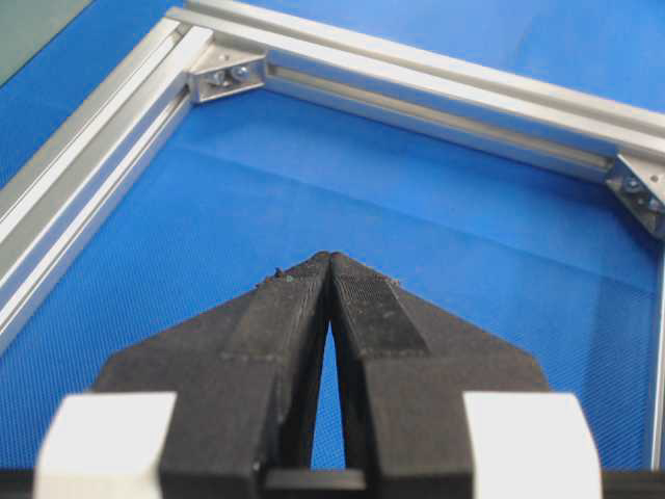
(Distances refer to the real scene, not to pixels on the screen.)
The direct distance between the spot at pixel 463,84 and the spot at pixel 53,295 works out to 206 millimeters.
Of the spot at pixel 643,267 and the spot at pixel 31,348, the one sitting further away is the spot at pixel 643,267.
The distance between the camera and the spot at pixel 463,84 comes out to 315 millimeters.
